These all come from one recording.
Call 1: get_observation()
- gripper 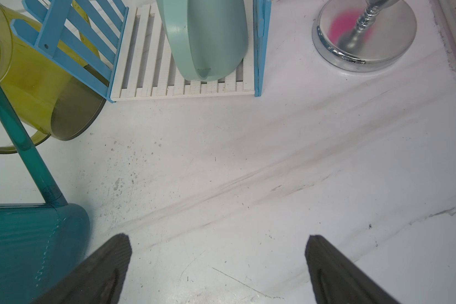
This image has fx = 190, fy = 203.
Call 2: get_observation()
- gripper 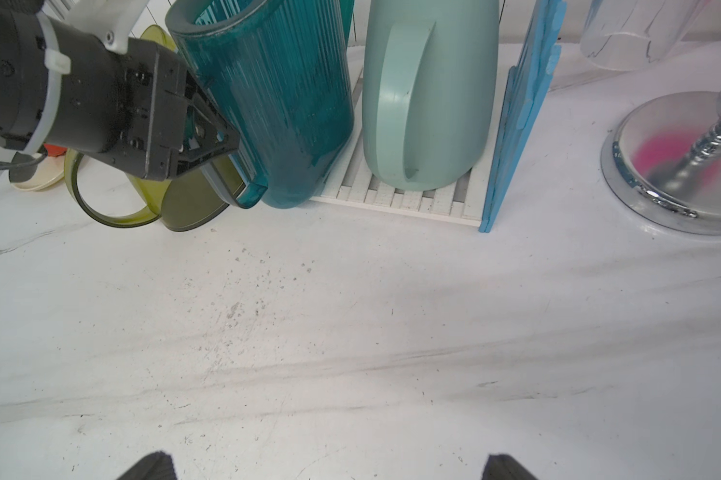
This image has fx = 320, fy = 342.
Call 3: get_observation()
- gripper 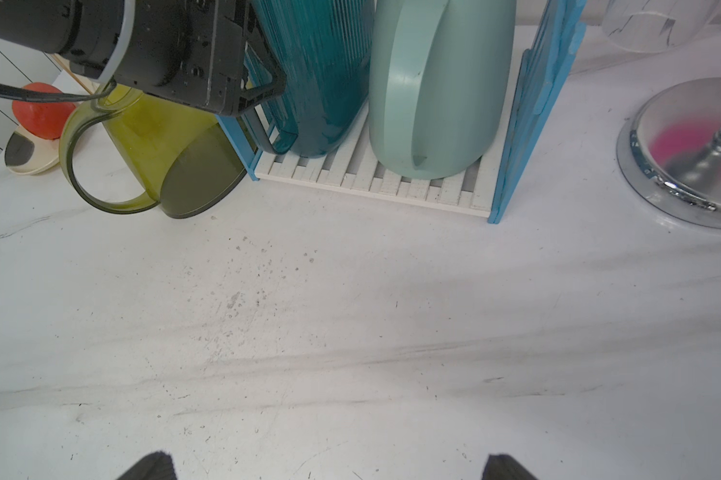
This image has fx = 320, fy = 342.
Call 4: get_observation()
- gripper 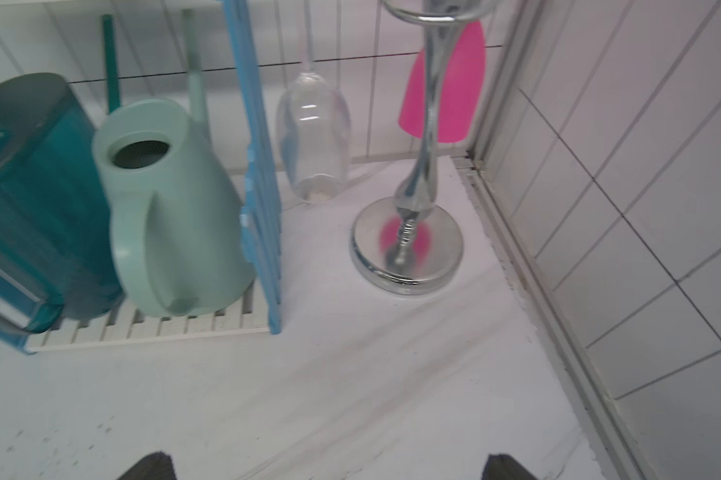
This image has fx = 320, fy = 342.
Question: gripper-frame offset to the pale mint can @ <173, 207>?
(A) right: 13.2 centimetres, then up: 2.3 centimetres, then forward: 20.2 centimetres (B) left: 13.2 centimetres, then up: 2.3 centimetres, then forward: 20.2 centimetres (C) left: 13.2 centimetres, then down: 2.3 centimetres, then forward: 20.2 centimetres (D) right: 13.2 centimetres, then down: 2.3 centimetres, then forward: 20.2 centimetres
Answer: B

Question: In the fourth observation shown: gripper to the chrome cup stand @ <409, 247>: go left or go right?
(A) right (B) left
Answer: A

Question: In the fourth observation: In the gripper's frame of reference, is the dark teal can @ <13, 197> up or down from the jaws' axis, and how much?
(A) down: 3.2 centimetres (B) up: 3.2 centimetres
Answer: B

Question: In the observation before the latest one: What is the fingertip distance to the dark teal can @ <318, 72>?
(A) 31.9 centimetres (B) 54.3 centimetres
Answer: A

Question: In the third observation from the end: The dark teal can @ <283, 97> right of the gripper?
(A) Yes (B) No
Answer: B

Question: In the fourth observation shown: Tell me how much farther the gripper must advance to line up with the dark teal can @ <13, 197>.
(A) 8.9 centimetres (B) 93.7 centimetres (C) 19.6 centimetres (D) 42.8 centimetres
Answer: C

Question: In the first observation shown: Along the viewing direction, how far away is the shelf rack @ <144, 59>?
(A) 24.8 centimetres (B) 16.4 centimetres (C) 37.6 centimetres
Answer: C

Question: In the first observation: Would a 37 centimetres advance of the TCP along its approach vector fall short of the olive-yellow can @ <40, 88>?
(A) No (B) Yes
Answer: A

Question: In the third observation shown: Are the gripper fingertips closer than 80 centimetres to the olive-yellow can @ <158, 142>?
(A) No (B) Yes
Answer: B

